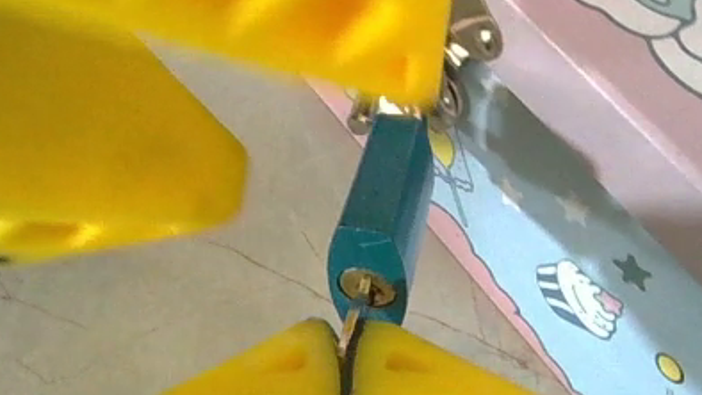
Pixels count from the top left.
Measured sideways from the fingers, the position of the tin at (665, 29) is 1.9 inches to the right.
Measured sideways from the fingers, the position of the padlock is 0.2 inches to the right.
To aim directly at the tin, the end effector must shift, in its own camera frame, up.
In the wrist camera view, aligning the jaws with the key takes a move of 0.0 inches to the right and 0.3 inches up.
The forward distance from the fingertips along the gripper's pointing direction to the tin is 1.3 inches.
